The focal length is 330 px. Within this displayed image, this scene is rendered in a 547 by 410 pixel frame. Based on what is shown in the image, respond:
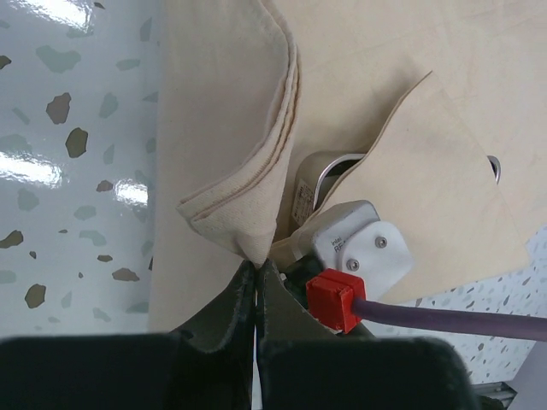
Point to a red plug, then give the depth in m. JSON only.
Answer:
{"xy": [332, 301], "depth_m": 0.124}

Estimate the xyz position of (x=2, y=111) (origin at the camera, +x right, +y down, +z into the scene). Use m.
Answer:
(-0.165, -0.058, 0.198)

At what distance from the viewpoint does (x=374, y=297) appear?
6.00 inches

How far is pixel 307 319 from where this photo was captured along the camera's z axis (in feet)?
0.27

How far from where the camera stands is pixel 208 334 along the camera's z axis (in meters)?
0.07

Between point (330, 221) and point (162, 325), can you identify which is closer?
point (330, 221)

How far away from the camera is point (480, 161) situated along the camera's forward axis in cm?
34.0

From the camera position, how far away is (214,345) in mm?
63

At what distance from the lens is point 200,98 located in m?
0.22

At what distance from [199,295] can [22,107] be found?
0.595 feet

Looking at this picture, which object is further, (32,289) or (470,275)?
(470,275)

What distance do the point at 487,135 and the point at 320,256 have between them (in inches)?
14.22

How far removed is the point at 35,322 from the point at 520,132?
21.93 inches

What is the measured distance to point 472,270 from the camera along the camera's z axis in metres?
0.40

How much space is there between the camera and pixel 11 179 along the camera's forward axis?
211 millimetres

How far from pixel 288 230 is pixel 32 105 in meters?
0.21

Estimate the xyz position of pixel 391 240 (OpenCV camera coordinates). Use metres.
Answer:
(0.053, 0.015, 0.156)

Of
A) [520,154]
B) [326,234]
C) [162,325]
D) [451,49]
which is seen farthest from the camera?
[520,154]

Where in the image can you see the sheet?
[230,136]
